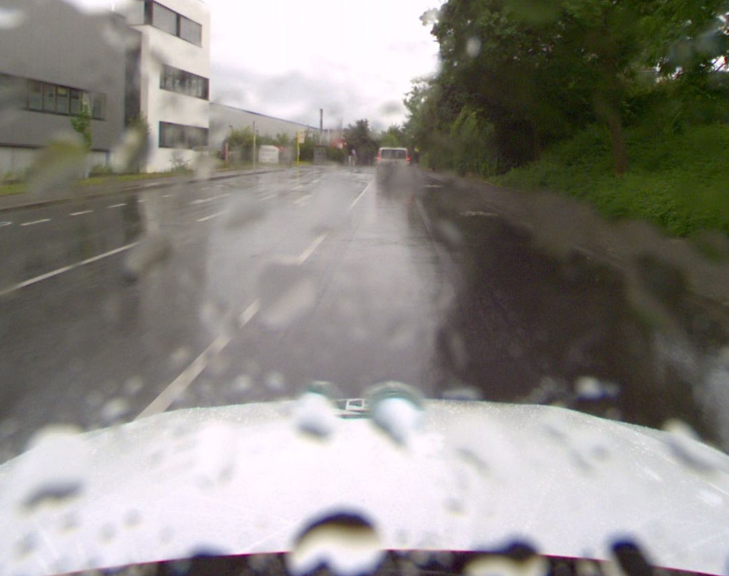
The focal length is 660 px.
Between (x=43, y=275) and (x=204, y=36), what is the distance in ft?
139

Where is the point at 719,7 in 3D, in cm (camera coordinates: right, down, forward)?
(491, -380, 860)

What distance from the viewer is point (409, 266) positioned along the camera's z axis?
362 inches

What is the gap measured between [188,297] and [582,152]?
59.5 ft

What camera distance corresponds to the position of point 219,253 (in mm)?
9992

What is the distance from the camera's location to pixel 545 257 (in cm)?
1021

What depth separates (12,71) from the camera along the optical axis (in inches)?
1046

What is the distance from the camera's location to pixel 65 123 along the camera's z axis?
30369 mm

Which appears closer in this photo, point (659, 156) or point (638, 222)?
point (638, 222)

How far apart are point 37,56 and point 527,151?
22244 mm

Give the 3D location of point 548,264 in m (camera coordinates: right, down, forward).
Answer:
(2.62, -0.37, 9.58)

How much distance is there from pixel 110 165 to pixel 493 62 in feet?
59.8

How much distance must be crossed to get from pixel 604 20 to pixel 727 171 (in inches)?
227

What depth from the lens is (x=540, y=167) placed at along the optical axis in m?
23.7

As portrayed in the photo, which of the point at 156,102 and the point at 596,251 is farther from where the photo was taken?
the point at 156,102

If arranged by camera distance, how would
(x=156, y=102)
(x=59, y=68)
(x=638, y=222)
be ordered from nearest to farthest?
(x=638, y=222) → (x=59, y=68) → (x=156, y=102)

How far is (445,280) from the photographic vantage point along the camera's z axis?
8.27m

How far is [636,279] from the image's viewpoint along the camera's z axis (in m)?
8.45

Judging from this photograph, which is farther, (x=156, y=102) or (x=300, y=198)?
(x=156, y=102)

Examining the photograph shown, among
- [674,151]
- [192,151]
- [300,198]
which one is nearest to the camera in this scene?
[674,151]

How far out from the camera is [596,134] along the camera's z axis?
21.8m

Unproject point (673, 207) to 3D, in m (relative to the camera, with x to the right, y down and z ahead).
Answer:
(5.81, -1.53, 12.44)

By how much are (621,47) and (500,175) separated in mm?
13881
